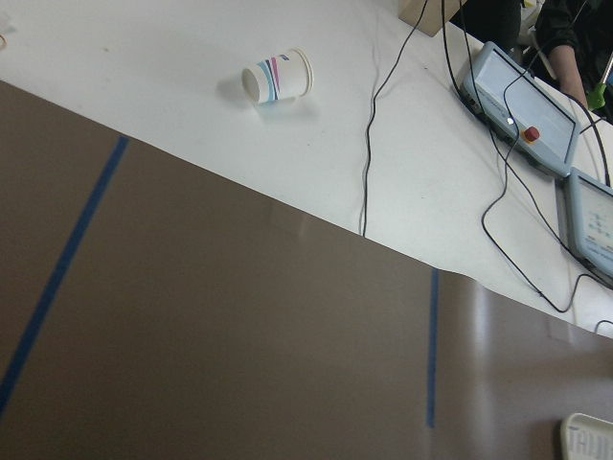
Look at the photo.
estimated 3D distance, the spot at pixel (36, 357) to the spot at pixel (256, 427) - 20.0cm
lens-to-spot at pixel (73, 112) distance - 49.1cm
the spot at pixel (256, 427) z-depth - 40.7cm
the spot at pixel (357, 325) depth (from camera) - 47.7cm
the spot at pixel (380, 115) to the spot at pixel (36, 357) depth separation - 34.3cm
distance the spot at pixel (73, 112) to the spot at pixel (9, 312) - 22.7cm
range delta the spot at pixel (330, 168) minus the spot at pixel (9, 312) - 23.0cm
